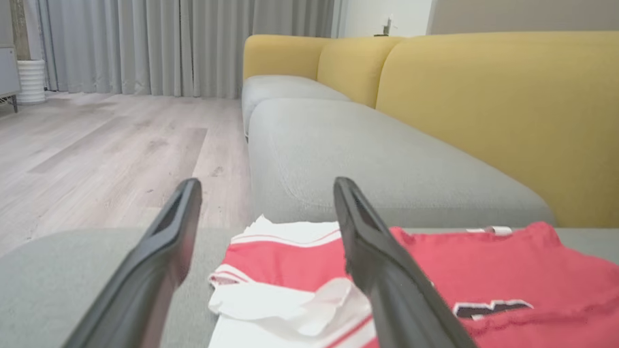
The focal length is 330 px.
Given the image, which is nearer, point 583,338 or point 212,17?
point 583,338

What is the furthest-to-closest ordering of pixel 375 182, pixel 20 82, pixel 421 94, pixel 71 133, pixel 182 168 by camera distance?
1. pixel 20 82
2. pixel 71 133
3. pixel 182 168
4. pixel 421 94
5. pixel 375 182

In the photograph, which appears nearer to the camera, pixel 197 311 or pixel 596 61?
pixel 197 311

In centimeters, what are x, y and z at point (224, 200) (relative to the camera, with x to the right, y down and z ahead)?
(-33.9, 10.5, 129.4)

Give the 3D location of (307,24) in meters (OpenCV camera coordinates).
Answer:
(-0.024, -1.600, 3.511)

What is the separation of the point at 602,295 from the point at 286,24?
141.52 inches

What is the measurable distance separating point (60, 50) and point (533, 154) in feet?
12.862

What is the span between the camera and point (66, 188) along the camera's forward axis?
1221 mm

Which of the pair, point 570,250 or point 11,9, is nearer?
point 570,250

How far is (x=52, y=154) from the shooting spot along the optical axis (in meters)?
1.526

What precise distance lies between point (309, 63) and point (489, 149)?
204.1cm

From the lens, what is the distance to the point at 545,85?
0.796 meters

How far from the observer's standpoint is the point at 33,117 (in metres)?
2.126

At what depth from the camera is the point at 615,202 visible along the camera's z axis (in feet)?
2.217

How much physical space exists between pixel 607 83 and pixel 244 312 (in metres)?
0.790

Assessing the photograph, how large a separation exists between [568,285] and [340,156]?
47.1cm

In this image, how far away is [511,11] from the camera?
4.293ft

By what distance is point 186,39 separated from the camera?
3.266 m

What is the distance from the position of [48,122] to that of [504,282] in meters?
2.681

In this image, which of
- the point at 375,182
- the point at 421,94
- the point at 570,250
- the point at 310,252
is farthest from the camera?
the point at 421,94

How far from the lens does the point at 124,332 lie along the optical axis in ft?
0.185

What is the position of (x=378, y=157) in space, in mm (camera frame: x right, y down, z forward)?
(153, -37, 771)

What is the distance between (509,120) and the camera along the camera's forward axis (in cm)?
88.6
